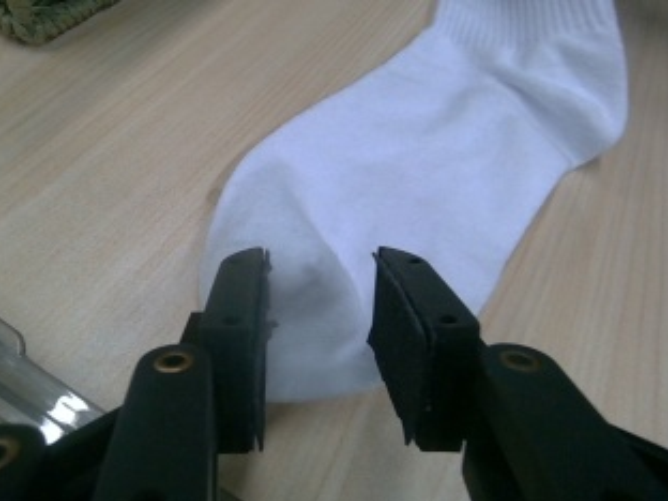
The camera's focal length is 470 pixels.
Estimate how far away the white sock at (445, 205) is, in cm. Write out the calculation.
True span ≈ 8.4 cm
Edge pixels: (351, 85), (497, 272)
Span in the image = √((497 − 351)² + (272 − 85)²) = 237 px
Distance = focal length × true span ÷ span in the image = 470 × 8.4 ÷ 237 = 16.7 cm
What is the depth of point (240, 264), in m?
0.093
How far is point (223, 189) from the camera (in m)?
0.134
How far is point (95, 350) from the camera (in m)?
0.109
